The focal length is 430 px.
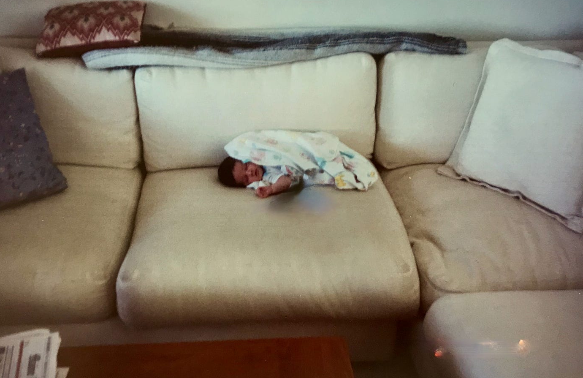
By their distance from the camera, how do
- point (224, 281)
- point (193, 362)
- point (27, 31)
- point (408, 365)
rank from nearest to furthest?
1. point (193, 362)
2. point (224, 281)
3. point (408, 365)
4. point (27, 31)

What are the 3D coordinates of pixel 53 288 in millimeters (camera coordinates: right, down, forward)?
(-635, 266, 1149)

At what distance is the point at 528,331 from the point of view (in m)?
1.00

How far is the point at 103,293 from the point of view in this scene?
3.88ft

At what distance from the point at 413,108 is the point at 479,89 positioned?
246 millimetres

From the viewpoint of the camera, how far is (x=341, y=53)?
1.58 metres

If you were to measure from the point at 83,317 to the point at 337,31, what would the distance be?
1.34 metres

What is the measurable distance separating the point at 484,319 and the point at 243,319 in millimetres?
625

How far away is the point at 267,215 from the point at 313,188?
23cm

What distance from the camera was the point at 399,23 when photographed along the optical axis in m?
1.80

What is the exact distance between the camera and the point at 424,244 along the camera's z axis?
4.21 feet

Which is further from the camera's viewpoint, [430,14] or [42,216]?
[430,14]

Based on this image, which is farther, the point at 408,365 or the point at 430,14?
the point at 430,14

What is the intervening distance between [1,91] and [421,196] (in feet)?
4.62

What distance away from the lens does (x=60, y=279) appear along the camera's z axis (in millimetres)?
1152

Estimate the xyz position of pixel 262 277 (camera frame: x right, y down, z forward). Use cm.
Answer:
(-8, 24, 116)

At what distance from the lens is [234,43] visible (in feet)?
5.45

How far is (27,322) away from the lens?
119 centimetres

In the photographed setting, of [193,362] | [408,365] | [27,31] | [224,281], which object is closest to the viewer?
[193,362]

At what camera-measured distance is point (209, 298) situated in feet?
3.80

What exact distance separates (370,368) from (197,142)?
0.98m

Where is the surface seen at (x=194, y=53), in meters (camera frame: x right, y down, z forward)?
(-0.34, -0.48, 1.53)

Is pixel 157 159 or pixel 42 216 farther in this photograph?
pixel 157 159
